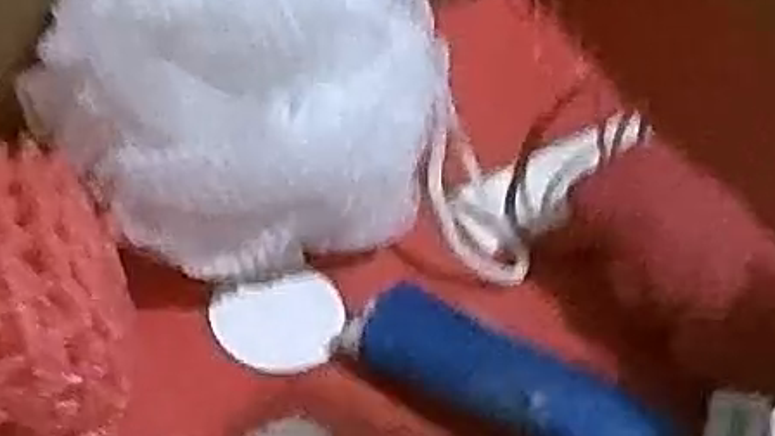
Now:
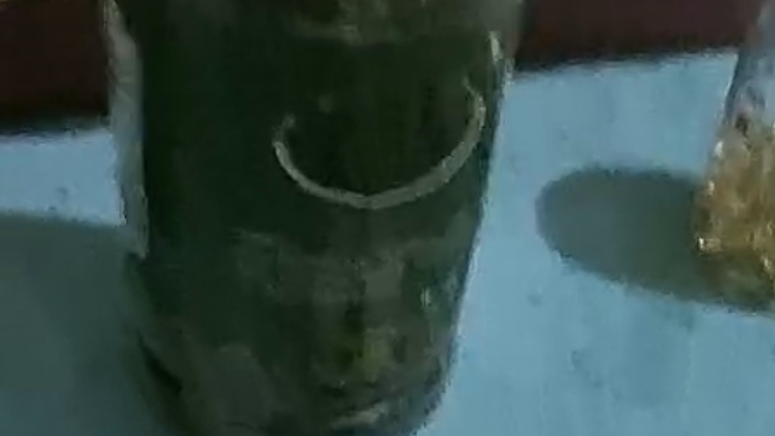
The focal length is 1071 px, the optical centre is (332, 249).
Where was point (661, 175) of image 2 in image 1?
out of view
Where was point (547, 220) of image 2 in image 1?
out of view
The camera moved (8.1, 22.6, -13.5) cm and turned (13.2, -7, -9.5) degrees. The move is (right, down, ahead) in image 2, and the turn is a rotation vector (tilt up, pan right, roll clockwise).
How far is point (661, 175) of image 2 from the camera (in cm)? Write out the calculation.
In image 1: out of view, so can't triangulate
Depth by eye ≈ 24.3 cm
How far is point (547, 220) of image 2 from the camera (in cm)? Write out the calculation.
In image 1: out of view, so can't triangulate
Depth by eye ≈ 22.8 cm
